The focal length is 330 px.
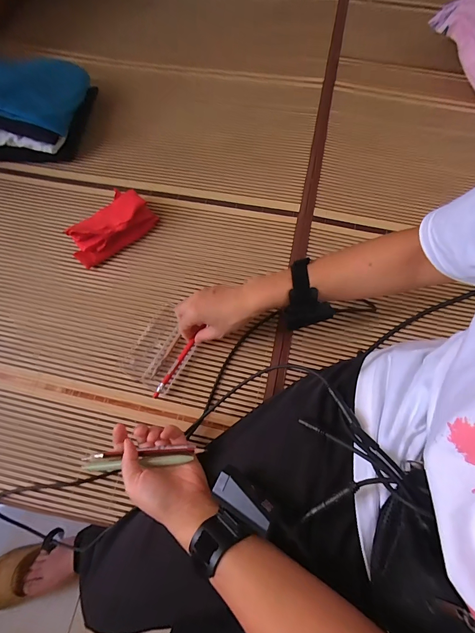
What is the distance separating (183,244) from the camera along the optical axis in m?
0.623

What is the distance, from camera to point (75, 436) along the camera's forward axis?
0.485m

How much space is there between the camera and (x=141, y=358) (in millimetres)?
528

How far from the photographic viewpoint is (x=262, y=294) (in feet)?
1.452

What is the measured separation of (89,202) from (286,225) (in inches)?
15.51

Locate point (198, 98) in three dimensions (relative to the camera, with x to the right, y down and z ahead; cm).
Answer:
(-9.0, -51.1, 77.4)

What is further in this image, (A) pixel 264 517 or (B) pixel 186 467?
(B) pixel 186 467

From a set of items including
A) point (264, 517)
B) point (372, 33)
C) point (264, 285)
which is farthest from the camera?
point (372, 33)

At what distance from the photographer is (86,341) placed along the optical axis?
1.779 feet

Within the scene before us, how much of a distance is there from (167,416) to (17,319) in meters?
0.313

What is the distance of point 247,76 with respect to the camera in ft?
2.605

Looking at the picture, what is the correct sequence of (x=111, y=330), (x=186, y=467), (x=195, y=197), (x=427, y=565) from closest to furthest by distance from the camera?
(x=427, y=565) < (x=186, y=467) < (x=111, y=330) < (x=195, y=197)

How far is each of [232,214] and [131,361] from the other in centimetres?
32.6

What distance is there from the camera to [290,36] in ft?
3.035

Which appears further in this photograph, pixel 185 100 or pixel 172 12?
pixel 172 12

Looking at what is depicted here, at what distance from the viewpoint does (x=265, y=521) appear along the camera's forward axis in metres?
0.310

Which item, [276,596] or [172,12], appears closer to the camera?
[276,596]

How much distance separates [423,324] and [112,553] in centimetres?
48.7

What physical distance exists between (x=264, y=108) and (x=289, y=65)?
26.7 centimetres

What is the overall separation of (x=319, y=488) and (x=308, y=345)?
7.69 inches

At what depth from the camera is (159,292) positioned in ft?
1.893

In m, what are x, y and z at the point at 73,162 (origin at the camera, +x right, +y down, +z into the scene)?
(-0.345, -0.324, 0.697)

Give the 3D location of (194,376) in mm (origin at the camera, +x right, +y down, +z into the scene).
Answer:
(-67, 93, 517)
